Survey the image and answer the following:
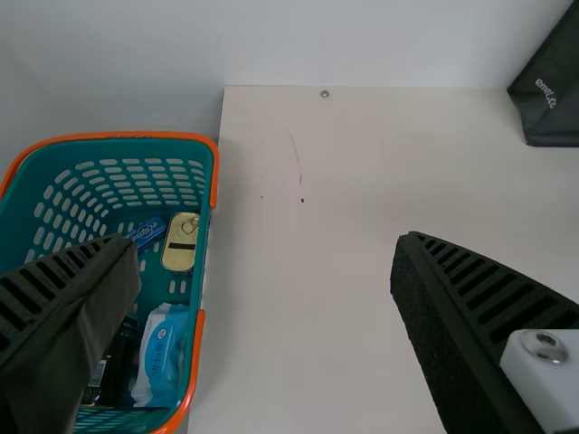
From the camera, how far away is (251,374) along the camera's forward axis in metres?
0.400

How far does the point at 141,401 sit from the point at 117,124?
1.605 ft

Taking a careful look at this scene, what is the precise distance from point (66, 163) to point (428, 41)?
0.566m

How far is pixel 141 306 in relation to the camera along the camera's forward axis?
1.855 ft

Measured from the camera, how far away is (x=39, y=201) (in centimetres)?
47.5

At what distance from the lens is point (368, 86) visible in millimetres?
604

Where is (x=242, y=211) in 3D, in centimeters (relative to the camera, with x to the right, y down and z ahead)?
(-6.5, 0.0, 49.5)

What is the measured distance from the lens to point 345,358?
409 millimetres

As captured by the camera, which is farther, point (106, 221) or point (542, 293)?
point (106, 221)

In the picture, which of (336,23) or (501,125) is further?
(501,125)

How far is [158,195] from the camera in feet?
1.996

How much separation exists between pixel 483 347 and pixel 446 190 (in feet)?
1.599

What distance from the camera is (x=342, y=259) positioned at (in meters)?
0.463

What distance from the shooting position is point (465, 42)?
20.84 inches

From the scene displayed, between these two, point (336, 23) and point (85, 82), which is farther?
point (85, 82)

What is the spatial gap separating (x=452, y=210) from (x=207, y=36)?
1.431 ft

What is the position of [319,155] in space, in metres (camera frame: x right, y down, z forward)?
(0.046, -0.086, 0.539)

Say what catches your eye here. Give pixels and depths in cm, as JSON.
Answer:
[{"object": "blue-white packet", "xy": [163, 354], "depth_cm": 47.7}, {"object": "gold tin", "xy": [181, 243], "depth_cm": 56.8}, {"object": "blue pack", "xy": [147, 232], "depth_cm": 60.3}, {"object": "dark bottle", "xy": [110, 369], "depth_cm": 47.6}, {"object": "basket", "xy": [200, 258], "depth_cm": 40.2}]
